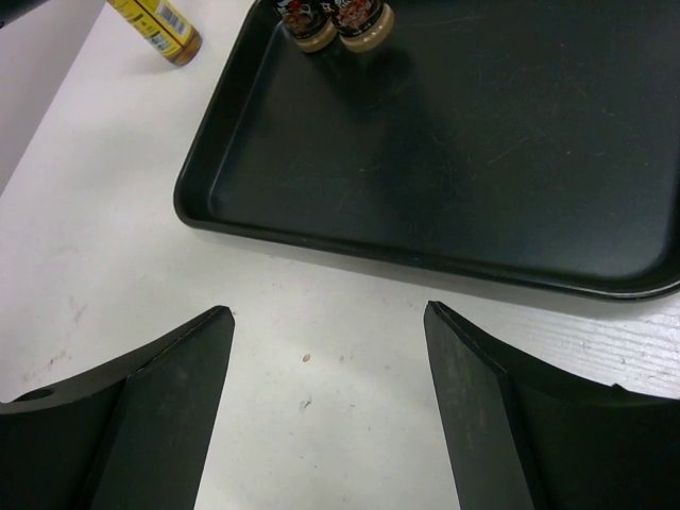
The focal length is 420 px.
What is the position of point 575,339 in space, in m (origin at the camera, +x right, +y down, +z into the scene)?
(0.112, 0.039, 0.199)

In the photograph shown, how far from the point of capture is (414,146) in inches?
10.79

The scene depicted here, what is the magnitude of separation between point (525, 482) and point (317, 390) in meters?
0.192

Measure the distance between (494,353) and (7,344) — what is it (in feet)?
1.629

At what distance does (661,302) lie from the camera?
18.7cm

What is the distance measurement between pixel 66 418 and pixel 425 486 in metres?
0.190

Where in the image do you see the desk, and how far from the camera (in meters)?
[320, 362], 0.255 meters

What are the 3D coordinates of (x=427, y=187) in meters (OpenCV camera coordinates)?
(0.053, -0.044, 0.260)

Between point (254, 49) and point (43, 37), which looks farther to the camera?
point (43, 37)

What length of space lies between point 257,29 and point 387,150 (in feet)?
0.632

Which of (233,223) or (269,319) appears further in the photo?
(233,223)

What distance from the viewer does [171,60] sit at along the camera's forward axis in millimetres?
433

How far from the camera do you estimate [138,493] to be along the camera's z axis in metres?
0.081

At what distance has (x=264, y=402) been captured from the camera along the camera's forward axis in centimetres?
26.4

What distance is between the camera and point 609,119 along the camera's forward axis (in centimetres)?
22.3

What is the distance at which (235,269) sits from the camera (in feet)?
1.022

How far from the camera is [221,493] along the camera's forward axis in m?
0.256

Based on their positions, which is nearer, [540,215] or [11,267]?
[540,215]
